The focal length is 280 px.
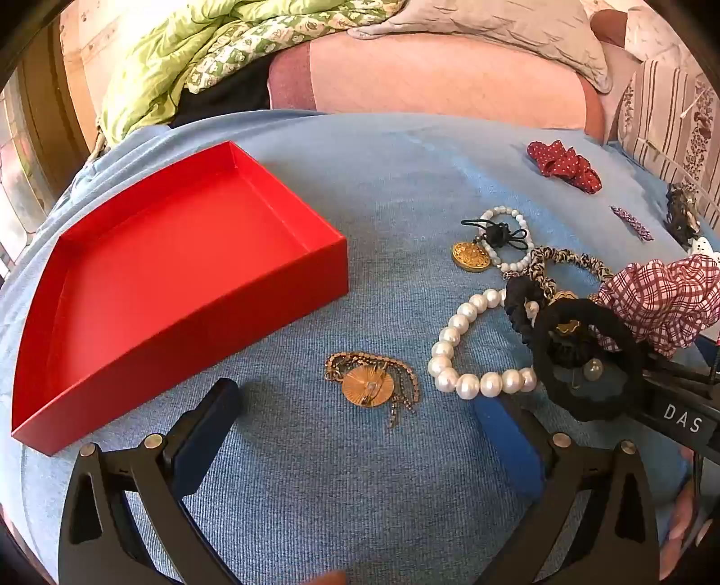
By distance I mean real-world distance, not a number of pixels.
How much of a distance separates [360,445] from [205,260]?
14.8 cm

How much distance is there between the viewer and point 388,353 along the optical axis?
12.0 centimetres

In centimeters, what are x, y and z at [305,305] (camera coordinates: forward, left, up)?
(13.1, 2.5, -0.2)

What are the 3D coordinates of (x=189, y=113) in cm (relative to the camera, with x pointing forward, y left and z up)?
(42.2, 37.6, 41.7)

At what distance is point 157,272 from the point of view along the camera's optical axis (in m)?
0.159

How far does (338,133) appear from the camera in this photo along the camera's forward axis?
0.317 meters

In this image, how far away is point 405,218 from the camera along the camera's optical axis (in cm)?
18.5

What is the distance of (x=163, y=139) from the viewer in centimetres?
33.5

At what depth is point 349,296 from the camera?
0.143 meters

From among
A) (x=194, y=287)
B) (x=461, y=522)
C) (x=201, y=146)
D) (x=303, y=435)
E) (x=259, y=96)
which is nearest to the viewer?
(x=461, y=522)

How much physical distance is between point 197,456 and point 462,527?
9.3cm

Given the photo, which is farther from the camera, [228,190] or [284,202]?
[228,190]

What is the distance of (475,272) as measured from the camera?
0.150 m

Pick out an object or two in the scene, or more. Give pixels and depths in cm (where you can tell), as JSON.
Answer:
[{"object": "open red box", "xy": [180, 288], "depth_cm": 14.8}, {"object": "black scrunchie", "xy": [585, 356], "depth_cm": 9.4}, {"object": "chain", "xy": [371, 385]}, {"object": "gold medallion", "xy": [470, 257], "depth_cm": 15.5}, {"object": "pearl bracelet", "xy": [459, 356]}]

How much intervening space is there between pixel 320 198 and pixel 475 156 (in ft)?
0.615

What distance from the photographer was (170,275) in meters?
0.156

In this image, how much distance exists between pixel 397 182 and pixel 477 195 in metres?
0.070

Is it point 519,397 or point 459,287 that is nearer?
point 519,397
